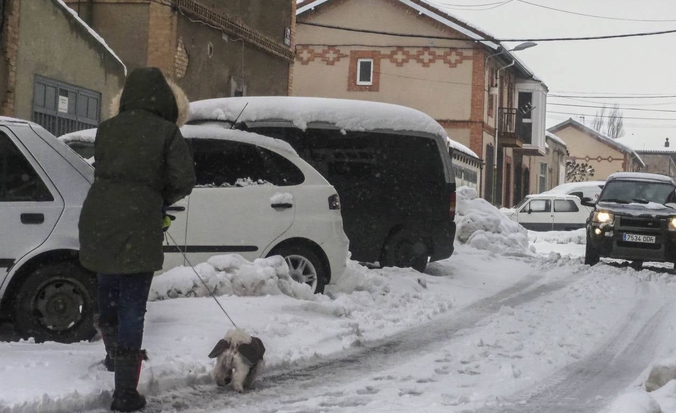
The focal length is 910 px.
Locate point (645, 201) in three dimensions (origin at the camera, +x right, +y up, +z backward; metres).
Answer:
(5.57, 0.09, -16.30)

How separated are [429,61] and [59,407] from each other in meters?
33.1

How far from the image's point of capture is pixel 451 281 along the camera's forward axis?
12588mm

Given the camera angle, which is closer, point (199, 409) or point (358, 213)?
point (199, 409)

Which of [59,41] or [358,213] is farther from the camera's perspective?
[59,41]

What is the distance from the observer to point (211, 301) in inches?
303

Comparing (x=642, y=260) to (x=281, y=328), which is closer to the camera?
(x=281, y=328)

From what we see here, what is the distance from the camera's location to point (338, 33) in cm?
3728

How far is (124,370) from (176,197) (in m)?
0.97

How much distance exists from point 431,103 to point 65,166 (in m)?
30.9

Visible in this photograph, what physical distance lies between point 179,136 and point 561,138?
73.4m

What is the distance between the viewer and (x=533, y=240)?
25809 millimetres

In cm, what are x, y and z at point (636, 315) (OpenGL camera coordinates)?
(328, -120, -989)

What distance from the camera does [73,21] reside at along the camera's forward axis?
1572cm

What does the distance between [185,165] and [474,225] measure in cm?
1400

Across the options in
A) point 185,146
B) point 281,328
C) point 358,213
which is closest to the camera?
point 185,146

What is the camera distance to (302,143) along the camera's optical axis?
11.8 metres

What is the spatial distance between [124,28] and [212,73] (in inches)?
94.7

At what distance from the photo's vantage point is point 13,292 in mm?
6237

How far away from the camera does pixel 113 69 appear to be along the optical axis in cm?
1694

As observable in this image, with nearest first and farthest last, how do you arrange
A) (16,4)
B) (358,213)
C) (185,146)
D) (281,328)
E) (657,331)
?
(185,146) < (281,328) < (657,331) < (358,213) < (16,4)

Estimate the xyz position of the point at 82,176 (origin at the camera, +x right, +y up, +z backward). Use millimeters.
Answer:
(-1819, 214, -6479)

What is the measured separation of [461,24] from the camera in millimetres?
36005
